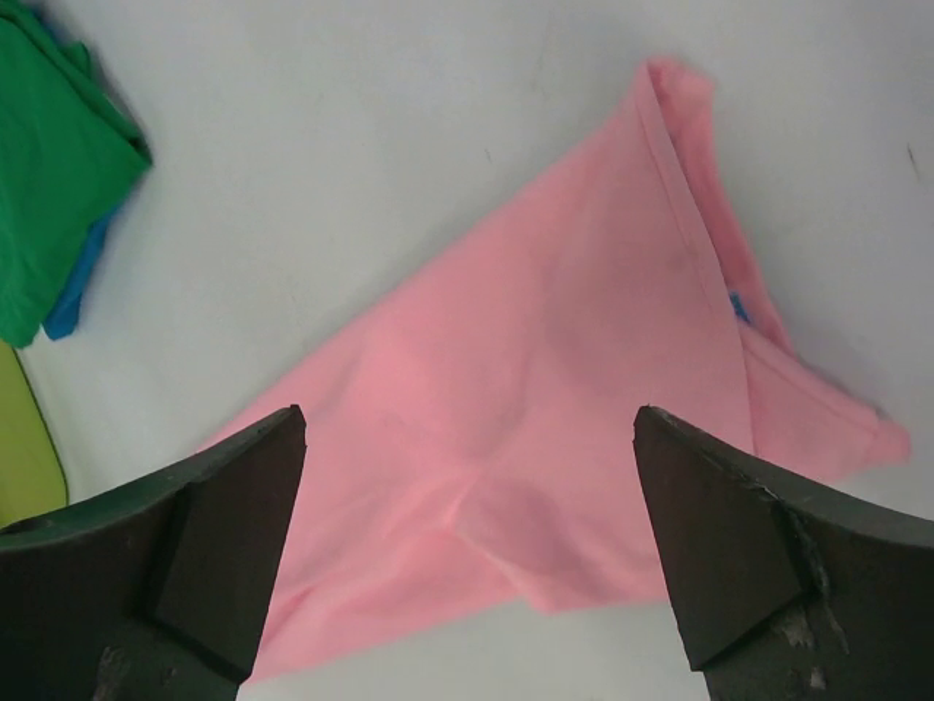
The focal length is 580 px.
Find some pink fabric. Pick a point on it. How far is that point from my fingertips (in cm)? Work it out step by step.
Where the fingertips would meet: at (466, 413), depth: about 14.9 cm
Pink fabric: at (472, 482), depth: about 32.9 cm
Forward = object depth - fingertip depth = 32.9 - 14.9 = 18.0 cm
Right of the fingertips: about 0.2 cm
Down from the fingertips: about 6.0 cm
Total distance = sqrt(forward^2 + right^2 + down^2) = sqrt(18.0^2 + 0.2^2 + 6.0^2) = 19.0 cm
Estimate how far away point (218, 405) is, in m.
0.456
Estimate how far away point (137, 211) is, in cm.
47.9
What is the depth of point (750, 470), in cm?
9.6
